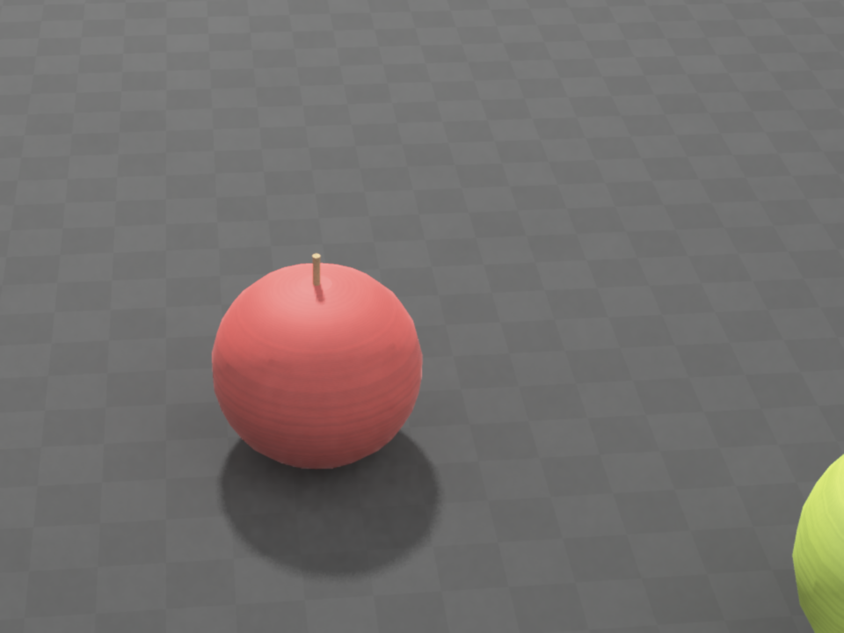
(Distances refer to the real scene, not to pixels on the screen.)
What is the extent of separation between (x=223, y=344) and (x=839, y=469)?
0.630 feet

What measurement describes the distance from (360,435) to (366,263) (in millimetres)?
147

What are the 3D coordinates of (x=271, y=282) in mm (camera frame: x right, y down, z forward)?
(-48, -11, 548)

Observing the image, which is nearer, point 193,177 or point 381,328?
point 381,328

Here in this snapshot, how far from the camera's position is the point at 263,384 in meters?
0.531

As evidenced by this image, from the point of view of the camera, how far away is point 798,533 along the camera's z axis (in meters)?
0.482

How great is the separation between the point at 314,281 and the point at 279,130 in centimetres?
23.6

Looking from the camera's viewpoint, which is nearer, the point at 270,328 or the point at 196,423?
the point at 270,328

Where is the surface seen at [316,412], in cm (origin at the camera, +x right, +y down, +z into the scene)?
(-3.2, 2.9, 53.0)

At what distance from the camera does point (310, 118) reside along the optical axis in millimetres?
776

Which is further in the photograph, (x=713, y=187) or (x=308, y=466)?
(x=713, y=187)

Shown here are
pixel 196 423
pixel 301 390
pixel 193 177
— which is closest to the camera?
pixel 301 390

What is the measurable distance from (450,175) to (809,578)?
30.9 cm

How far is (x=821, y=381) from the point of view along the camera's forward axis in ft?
2.017

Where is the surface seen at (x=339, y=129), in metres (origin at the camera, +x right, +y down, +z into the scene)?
(-0.036, -0.083, 0.768)

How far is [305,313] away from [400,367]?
0.034 metres

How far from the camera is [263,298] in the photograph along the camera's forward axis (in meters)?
0.542

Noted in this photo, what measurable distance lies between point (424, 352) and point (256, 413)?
103 millimetres

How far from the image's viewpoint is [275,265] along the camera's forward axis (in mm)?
671

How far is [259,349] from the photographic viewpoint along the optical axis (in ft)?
1.746

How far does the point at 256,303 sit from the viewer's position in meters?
0.542

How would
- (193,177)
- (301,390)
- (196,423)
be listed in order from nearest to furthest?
(301,390)
(196,423)
(193,177)

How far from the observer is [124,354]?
24.34 inches
